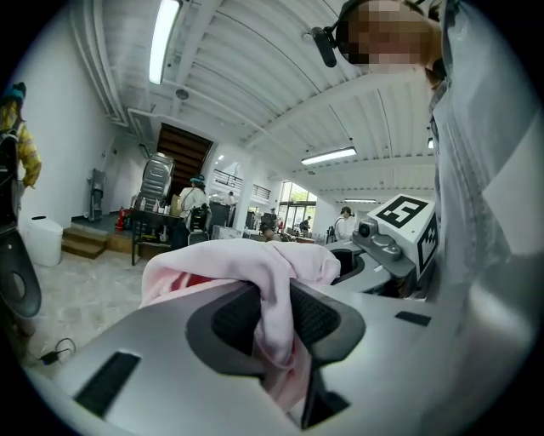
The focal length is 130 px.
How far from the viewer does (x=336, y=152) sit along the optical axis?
6.733 ft

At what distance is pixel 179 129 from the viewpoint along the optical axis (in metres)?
2.180

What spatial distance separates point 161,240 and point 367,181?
5.337 metres

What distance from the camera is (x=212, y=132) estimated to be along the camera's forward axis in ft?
7.481

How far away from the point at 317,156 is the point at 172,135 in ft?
10.865

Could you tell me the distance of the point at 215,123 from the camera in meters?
2.228

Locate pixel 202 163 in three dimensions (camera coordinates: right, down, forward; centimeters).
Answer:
(-189.1, -145.6, 310.1)

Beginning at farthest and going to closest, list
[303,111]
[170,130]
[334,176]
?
1. [334,176]
2. [170,130]
3. [303,111]

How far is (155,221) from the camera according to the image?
156.3cm

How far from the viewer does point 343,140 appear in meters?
2.073

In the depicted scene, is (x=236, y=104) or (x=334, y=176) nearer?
(x=236, y=104)

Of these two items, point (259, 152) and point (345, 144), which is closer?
point (345, 144)

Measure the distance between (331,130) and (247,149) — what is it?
1.919m

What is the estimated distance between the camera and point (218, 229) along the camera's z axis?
2.331m

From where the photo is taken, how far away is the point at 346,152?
197.5 cm

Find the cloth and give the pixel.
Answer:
(272, 299)

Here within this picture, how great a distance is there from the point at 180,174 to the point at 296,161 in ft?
10.736

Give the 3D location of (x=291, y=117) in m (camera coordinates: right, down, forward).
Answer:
(0.293, -1.534, 1.678)
